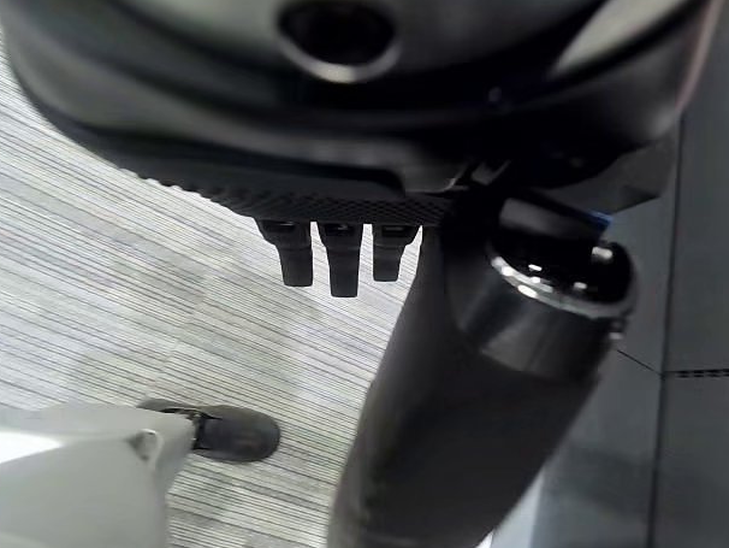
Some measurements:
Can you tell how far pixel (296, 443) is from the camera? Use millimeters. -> About 566 mm from the camera.
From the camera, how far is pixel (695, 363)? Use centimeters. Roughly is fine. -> It's 61 cm away.
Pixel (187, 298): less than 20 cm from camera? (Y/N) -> N
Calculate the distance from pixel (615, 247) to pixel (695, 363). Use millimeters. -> Somewhere around 794 mm.
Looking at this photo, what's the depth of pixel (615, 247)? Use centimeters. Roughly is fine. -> Roughly 6 cm from the viewpoint.
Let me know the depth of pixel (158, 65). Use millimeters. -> It's roughly 47 mm from the lens.
